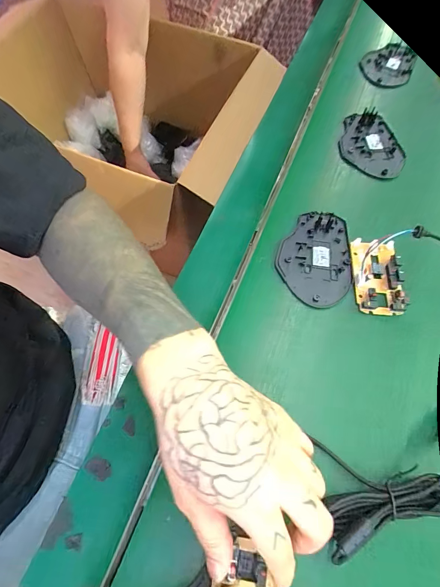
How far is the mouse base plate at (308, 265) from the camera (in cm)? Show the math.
Edge pixels: (313, 211), (313, 308)
True size ≈ 9.9 cm
Size in pixels = 308 - 211 = 97 px
Focal length ≈ 330 px
Distance from the camera = focal length · true size / size in pixels = 330 · 9.9 / 97 = 33.7 cm
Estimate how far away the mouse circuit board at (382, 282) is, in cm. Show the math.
Edge pixels: (375, 239), (384, 316)
True size ≈ 7.6 cm
Size in pixels = √((384 - 375)² + (316 - 239)²) = 78 px
Distance from the camera = focal length · true size / size in pixels = 330 · 7.6 / 78 = 32.2 cm
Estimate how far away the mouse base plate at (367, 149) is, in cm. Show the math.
Edge pixels: (373, 109), (373, 178)
True size ≈ 8.7 cm
Size in pixels = 178 - 109 = 69 px
Distance from the camera = focal length · true size / size in pixels = 330 · 8.7 / 69 = 41.6 cm
